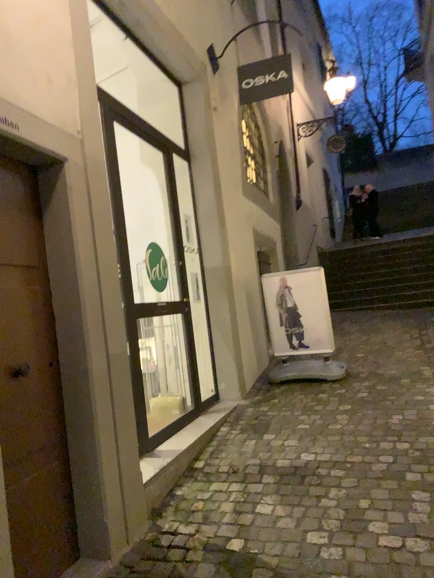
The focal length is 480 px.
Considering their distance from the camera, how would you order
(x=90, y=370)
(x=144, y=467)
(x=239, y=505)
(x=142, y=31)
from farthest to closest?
(x=142, y=31), (x=144, y=467), (x=239, y=505), (x=90, y=370)

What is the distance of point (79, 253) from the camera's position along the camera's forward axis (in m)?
2.38

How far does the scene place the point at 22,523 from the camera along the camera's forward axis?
1.97 meters

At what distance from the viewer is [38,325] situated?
225 centimetres

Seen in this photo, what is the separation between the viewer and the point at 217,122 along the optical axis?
4984mm

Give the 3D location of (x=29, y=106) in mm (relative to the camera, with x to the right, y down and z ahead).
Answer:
(-818, -775, 2105)

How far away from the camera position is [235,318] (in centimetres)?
472

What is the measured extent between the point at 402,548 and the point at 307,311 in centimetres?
296

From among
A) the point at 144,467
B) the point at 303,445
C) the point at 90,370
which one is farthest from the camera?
the point at 303,445

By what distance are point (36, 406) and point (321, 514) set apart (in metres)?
1.49

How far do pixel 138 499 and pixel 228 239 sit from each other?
289 cm

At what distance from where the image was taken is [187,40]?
441 centimetres

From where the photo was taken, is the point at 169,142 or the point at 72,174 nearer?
the point at 72,174

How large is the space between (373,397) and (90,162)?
2.98 meters

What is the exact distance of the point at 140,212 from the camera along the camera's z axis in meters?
4.57

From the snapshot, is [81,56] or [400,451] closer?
[81,56]

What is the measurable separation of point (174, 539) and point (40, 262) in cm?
151

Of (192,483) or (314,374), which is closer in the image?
(192,483)

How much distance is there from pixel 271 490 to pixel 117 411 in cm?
100

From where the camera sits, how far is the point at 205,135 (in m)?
4.78

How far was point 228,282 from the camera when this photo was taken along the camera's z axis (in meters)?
4.71

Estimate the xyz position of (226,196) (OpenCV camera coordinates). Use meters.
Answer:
(0.10, -0.90, 4.98)

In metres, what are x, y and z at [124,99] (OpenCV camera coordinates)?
(-0.74, -1.49, 3.90)
